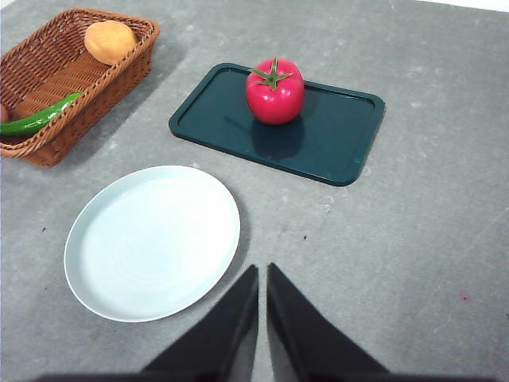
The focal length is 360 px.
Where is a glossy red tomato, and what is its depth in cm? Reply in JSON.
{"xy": [275, 91], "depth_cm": 43.8}
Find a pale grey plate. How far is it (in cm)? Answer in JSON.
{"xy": [151, 238], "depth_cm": 39.3}
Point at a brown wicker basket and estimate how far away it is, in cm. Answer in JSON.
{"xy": [47, 79], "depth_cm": 57.6}
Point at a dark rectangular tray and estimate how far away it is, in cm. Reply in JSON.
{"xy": [343, 135], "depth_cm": 46.4}
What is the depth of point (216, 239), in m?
0.384
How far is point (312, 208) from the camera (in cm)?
40.7
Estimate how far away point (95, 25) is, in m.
0.536
